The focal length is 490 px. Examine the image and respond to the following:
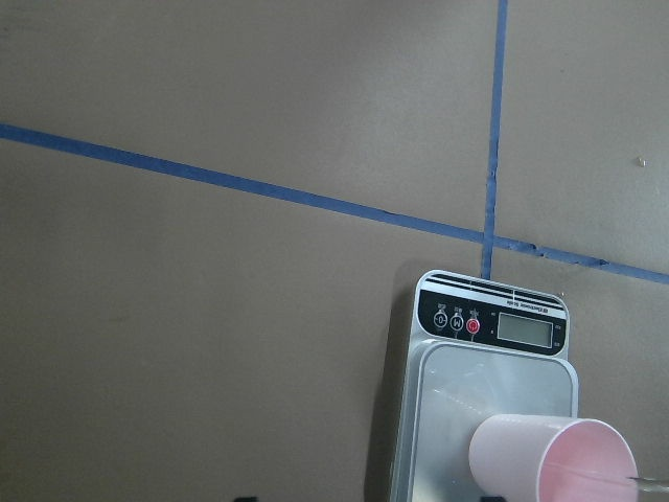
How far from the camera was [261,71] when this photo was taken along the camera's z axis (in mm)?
375

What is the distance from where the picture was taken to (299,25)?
1.282 feet

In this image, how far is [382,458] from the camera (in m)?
0.37

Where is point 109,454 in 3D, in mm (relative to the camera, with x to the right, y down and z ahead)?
(-143, 127, 307)

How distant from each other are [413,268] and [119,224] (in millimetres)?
222

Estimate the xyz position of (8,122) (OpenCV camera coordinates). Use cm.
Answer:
(-21.1, -8.5, 31.3)

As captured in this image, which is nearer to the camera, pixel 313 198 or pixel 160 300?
pixel 160 300

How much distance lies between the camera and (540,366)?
38.7 cm

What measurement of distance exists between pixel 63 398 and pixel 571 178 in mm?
458

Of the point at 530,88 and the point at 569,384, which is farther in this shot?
the point at 530,88

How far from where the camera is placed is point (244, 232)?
13.93 inches

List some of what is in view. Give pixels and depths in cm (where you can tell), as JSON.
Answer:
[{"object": "cup", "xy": [553, 460]}, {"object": "scale", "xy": [470, 386], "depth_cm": 36.5}]

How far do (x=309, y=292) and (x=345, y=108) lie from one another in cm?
15.2

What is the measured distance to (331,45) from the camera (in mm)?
398

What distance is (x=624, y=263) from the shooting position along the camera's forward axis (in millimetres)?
473

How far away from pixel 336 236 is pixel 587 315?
254 millimetres

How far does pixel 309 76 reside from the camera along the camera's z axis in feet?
1.27

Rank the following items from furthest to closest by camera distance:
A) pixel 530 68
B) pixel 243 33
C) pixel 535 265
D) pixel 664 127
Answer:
pixel 664 127, pixel 530 68, pixel 535 265, pixel 243 33
